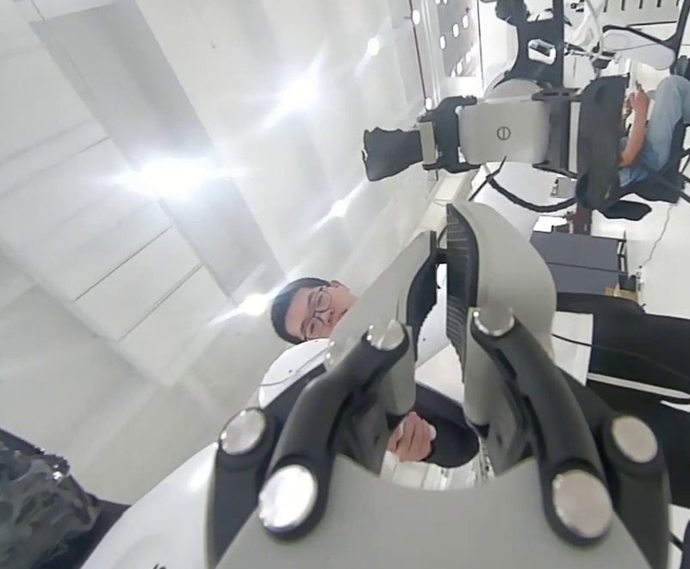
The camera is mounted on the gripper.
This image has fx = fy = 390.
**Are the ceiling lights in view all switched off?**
No, the ceiling lights are switched on and shining brightly.

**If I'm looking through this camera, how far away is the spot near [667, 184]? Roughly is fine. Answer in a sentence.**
The camera is separated from the spot near [667, 184] by 1.9 m.

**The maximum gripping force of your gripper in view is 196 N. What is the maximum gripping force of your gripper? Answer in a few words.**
196 N

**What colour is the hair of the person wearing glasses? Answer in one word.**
Black

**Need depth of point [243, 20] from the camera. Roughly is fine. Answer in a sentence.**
The camera is separated from point [243, 20] by 3.5 m.

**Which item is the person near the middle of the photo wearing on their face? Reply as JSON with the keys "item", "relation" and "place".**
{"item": "glasses", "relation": "on", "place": "the person's face"}

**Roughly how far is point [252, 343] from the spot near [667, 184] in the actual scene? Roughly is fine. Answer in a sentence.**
As the crow flies, point [252, 343] to the spot near [667, 184] is 3.8 m.

